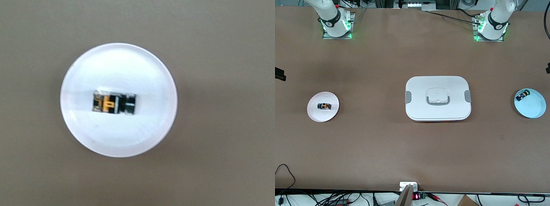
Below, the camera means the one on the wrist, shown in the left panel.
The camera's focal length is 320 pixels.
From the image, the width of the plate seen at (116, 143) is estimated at 0.187 m.
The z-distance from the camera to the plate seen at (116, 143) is 0.536 m.
